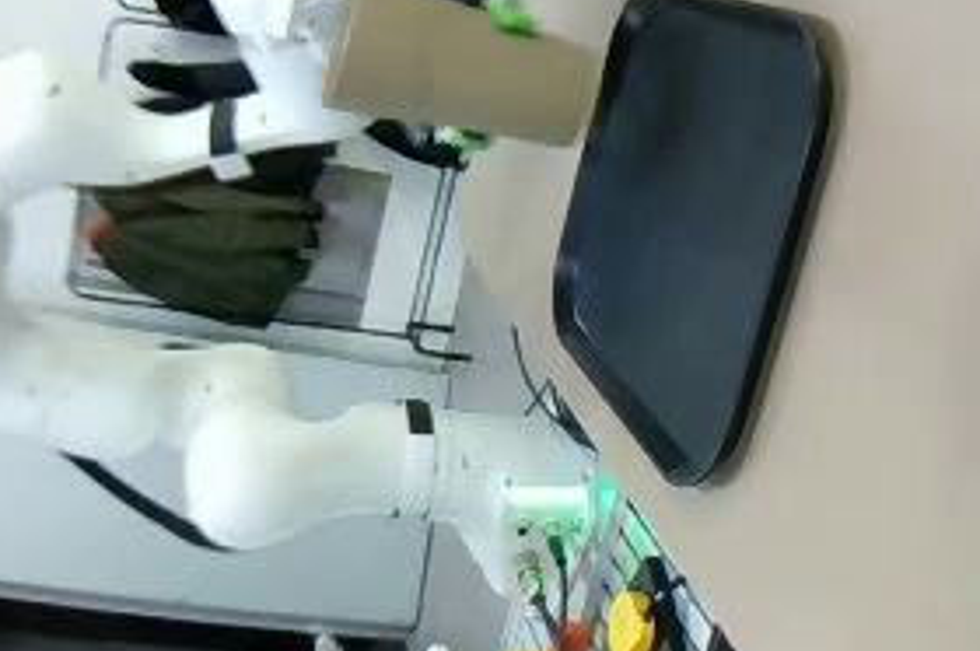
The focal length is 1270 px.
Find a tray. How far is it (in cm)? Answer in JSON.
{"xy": [708, 134], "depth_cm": 75.3}
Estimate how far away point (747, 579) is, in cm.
63.4
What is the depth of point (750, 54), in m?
0.711
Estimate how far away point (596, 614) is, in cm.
116.7
